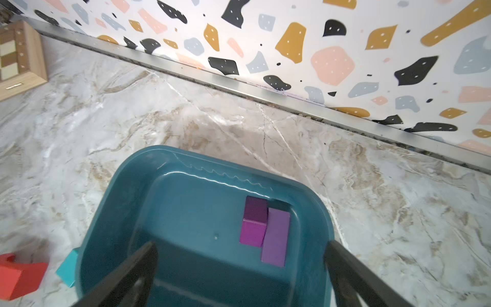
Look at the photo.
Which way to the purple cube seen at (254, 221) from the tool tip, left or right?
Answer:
Right.
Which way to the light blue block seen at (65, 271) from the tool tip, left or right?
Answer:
Left.
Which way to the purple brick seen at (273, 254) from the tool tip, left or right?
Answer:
Right.
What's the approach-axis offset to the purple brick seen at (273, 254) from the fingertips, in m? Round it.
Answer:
0.07 m.
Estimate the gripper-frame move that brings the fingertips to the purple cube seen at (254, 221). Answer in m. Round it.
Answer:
0.01 m to the right, 0.07 m down and 0.09 m forward.
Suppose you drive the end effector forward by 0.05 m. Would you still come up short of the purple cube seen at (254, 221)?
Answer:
Yes.
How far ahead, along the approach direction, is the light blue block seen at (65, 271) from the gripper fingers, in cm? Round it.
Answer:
7 cm.
